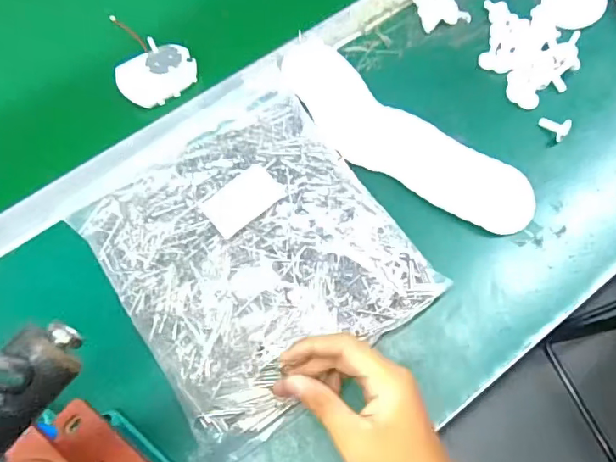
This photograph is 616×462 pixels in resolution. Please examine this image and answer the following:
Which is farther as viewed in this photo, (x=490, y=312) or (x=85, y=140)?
(x=85, y=140)

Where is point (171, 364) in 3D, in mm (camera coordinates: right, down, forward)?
(-108, 105, 410)

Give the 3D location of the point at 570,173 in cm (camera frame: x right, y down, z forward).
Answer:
(24.8, -5.4, 47.9)

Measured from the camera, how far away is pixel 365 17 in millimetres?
564

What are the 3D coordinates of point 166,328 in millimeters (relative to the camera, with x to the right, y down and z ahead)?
(-113, 78, 415)

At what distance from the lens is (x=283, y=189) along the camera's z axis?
1.388ft

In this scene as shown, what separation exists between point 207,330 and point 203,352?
0.02 m

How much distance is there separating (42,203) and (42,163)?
15.48 inches

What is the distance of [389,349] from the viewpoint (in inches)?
16.18

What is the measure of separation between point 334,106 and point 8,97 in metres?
0.56

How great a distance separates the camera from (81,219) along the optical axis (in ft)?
1.53

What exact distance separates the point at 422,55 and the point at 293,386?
370mm

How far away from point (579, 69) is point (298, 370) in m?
0.41

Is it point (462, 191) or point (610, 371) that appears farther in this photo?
point (610, 371)

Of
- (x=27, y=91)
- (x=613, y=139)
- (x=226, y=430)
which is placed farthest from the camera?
(x=27, y=91)

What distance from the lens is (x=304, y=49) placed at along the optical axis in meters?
0.54

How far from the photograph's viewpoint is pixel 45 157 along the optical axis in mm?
843

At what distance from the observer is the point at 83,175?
0.50m

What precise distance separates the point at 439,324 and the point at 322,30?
1.098ft

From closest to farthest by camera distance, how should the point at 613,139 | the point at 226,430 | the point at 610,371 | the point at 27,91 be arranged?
the point at 226,430 < the point at 613,139 < the point at 27,91 < the point at 610,371

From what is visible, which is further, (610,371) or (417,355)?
(610,371)

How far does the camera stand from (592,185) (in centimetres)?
47.3

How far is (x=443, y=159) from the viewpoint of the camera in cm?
47.0
